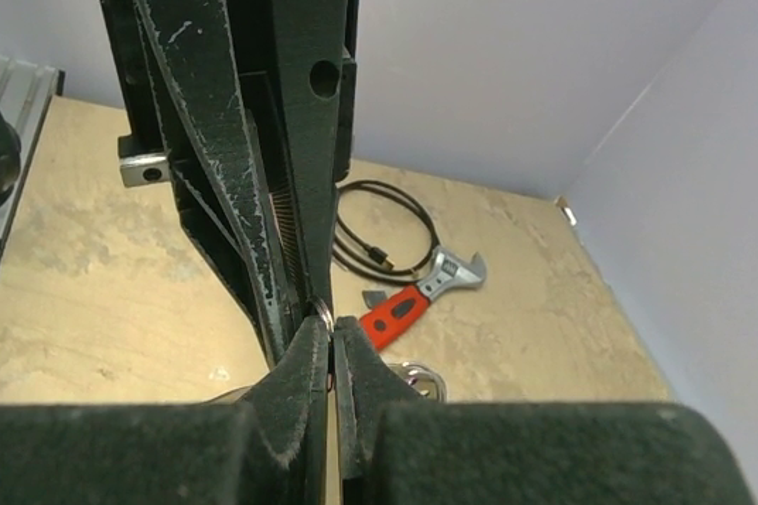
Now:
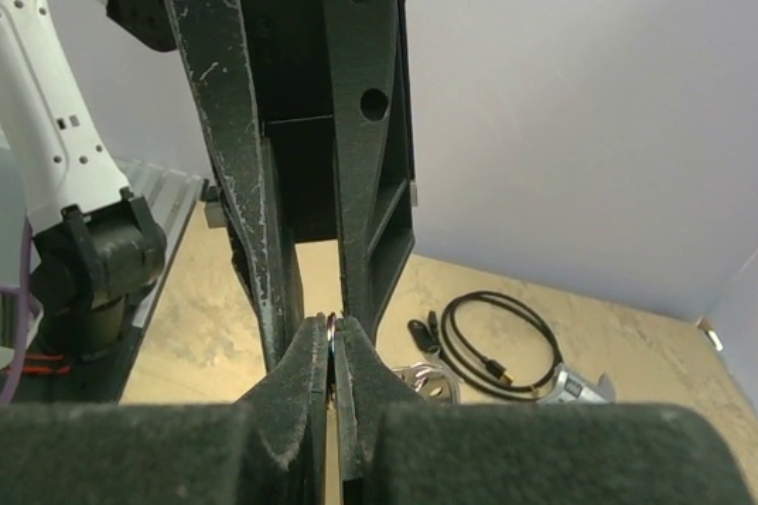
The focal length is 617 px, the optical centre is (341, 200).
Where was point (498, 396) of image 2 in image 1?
[381, 281]
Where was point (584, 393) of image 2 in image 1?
[459, 272]
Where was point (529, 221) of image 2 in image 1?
[407, 109]
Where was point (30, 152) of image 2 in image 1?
out of view
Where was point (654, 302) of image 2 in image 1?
[519, 183]
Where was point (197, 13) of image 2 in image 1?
moved
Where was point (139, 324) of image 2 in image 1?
out of view
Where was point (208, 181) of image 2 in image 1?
[63, 73]
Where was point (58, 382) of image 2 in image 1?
out of view
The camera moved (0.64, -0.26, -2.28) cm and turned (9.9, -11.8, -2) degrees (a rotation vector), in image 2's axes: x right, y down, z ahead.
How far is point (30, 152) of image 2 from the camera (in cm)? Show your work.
In image 1: out of view, so can't triangulate
Depth ≈ 43.8 cm
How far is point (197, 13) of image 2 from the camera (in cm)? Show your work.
In image 1: it moved, so can't triangulate
Depth ≈ 17.4 cm
